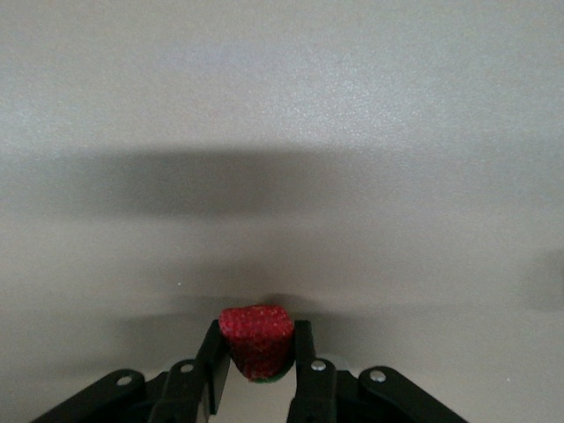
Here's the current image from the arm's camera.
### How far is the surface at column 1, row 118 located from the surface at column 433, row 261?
198 millimetres.

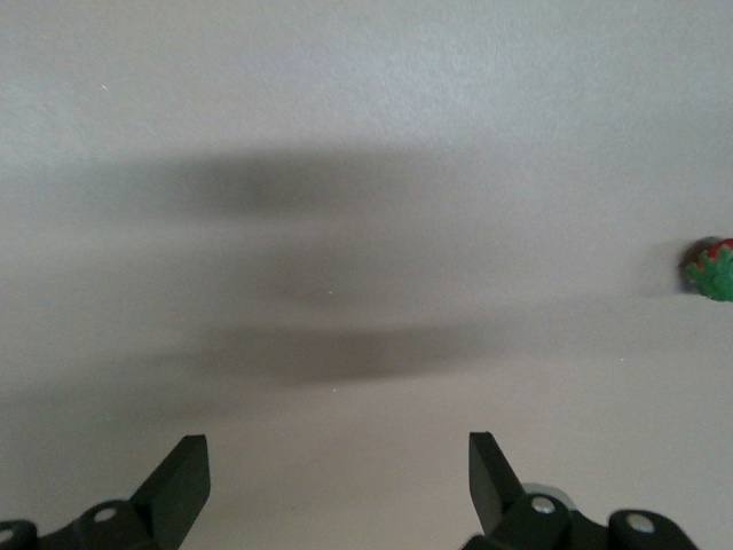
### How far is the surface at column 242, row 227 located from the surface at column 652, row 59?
209 millimetres.

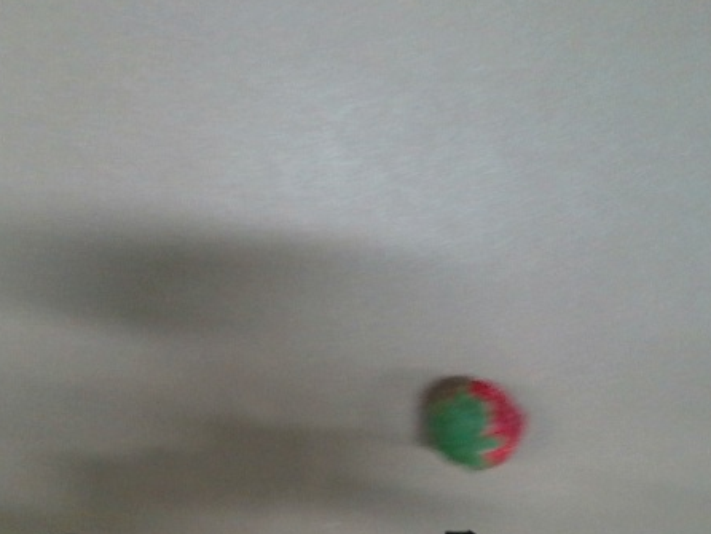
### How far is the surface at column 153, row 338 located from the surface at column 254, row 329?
37 millimetres.

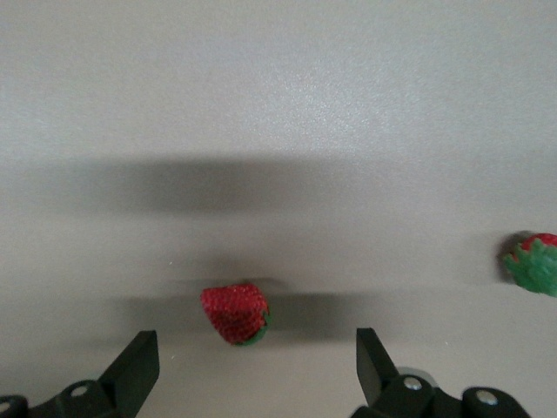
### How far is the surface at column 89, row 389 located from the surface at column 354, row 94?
166 millimetres.

